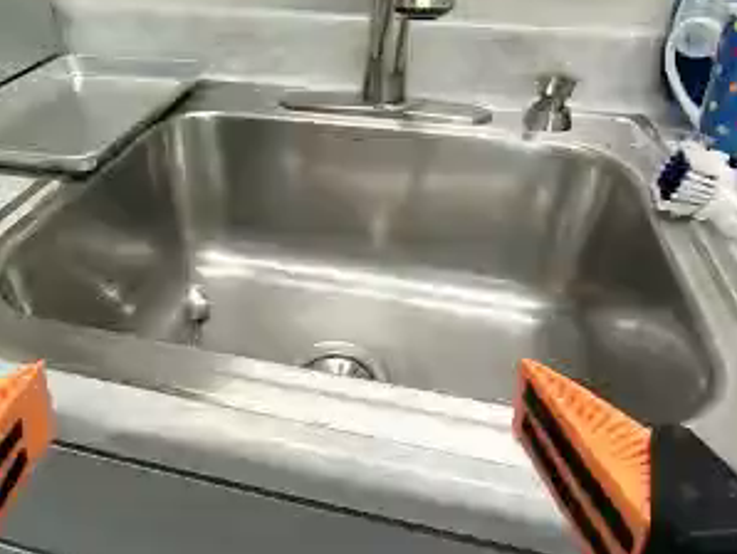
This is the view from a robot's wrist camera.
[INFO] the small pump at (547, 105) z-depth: 27.9 inches
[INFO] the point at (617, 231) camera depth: 25.0 inches
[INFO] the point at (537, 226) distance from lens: 28.9 inches
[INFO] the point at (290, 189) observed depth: 30.0 inches
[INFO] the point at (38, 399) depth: 6.6 inches
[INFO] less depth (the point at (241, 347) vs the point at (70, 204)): the point at (70, 204)
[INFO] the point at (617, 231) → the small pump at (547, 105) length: 6.9 inches
